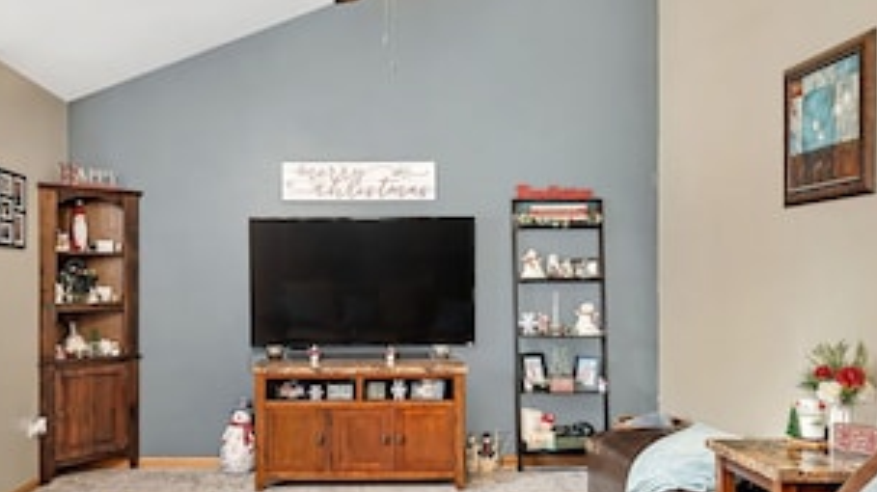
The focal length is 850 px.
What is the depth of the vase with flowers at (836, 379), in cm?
329.3
